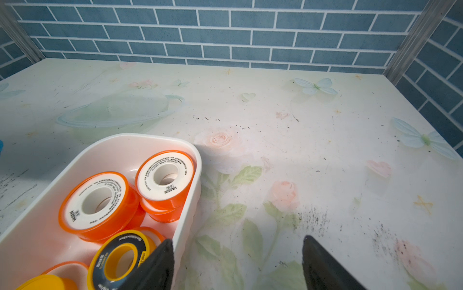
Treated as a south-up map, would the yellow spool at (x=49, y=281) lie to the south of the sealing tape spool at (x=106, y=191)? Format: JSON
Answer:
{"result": "no"}
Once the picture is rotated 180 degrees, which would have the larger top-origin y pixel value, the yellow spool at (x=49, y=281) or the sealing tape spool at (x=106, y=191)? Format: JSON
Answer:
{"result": "the sealing tape spool"}
